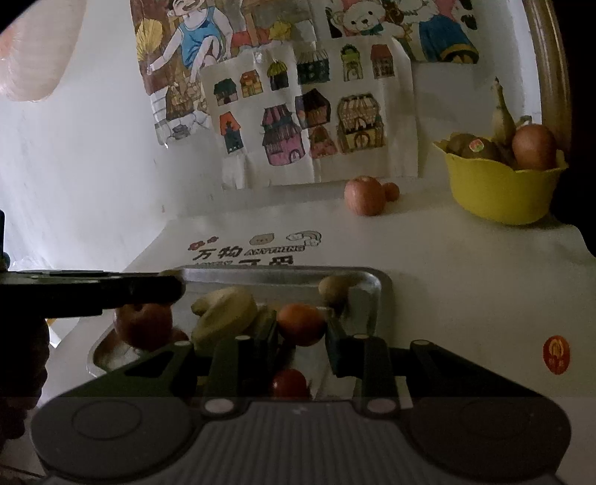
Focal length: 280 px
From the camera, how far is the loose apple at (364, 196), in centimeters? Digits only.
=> 39.5
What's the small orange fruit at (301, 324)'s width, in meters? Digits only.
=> 0.023
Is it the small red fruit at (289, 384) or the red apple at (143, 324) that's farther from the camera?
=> red apple
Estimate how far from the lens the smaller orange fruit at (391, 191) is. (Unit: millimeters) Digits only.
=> 437
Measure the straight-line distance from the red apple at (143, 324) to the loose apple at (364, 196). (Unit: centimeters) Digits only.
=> 33.7
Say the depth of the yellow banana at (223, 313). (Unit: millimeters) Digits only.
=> 195
